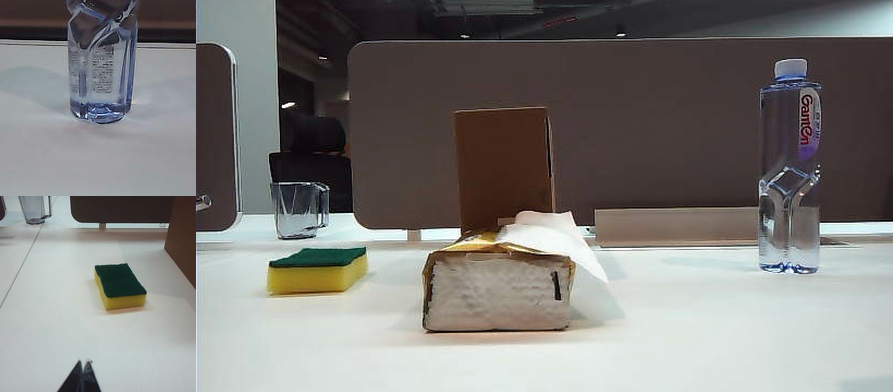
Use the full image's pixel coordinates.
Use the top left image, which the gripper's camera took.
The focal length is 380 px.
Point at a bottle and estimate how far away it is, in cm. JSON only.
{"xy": [102, 45], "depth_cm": 32.1}
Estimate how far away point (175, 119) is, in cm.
36.9
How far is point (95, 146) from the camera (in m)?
0.338
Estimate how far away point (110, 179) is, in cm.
30.2
